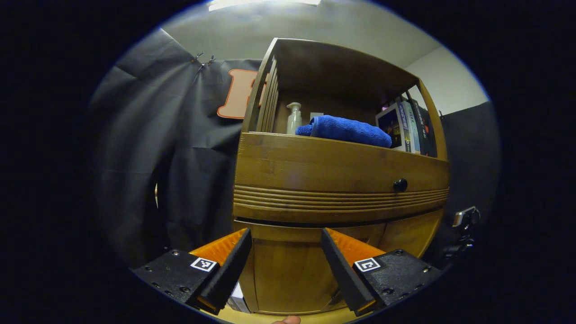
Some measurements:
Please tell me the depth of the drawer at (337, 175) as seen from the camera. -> 196 millimeters
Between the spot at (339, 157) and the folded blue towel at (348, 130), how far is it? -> 72 millimeters
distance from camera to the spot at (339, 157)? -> 200 millimeters
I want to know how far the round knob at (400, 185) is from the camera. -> 187 millimeters
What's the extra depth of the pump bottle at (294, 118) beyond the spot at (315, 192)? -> 247 millimeters
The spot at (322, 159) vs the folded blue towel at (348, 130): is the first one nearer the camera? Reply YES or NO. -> YES
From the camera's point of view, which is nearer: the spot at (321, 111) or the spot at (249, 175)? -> the spot at (249, 175)
